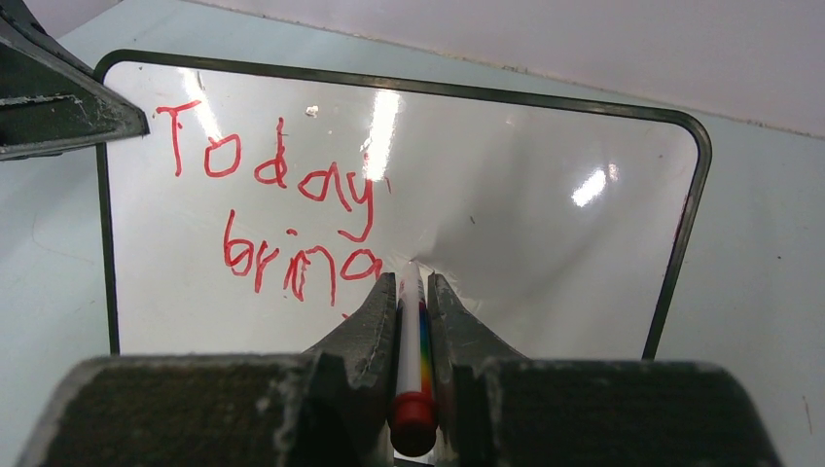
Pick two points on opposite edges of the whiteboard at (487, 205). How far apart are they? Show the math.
Physical size ≈ 29.9 cm
Edges: (102, 202), (695, 208)
Size in pixels = √((695 - 102)² + (208 - 202)²) = 593 px
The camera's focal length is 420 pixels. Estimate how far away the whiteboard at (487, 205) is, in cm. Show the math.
Distance from the camera = focal length · physical size / size in pixels = 420 · 29.9 / 593 = 21.2 cm
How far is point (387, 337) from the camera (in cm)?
9.0
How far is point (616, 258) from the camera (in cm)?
19.7
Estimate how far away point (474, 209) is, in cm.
20.1
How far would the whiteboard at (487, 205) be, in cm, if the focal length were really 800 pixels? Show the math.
Distance from the camera = focal length · physical size / size in pixels = 800 · 29.9 / 593 = 40.3 cm
